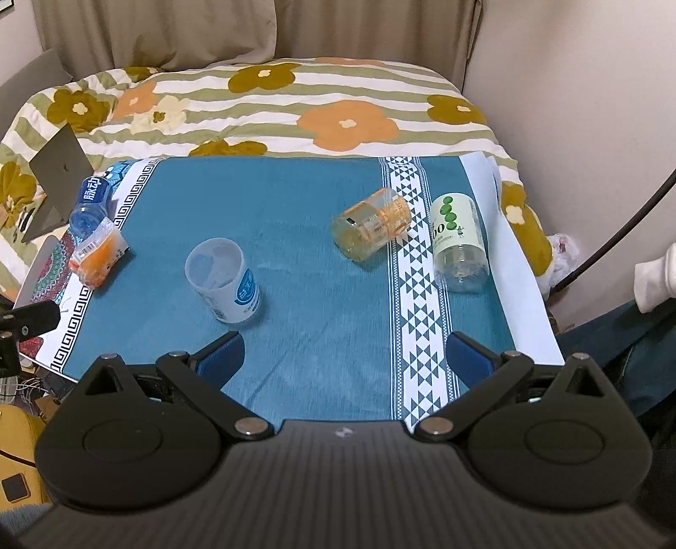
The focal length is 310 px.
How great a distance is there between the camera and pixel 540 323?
26.7 centimetres

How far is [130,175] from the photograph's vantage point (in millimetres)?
454

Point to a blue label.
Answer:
(246,288)

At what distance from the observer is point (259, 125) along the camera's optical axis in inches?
33.18

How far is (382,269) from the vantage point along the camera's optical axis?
368 mm

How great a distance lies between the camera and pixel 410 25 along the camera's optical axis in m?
1.120

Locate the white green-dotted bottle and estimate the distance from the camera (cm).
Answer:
[457, 241], 32.2 cm

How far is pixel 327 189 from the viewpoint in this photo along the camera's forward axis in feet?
1.449

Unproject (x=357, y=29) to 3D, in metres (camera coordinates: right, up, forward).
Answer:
(0.068, 1.062, 1.152)

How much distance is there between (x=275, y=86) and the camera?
96.2cm

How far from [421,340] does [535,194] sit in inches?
32.82

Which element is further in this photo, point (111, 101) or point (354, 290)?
point (111, 101)

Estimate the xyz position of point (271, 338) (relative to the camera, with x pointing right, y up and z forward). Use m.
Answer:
(-0.073, -0.078, 0.314)

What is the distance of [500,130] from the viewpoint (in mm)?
1025

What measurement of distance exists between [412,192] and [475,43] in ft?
3.830

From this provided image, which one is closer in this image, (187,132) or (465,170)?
(465,170)

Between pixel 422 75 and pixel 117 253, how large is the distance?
1.264 m

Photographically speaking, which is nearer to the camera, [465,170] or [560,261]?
[465,170]

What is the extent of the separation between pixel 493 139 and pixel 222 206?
30.56 inches
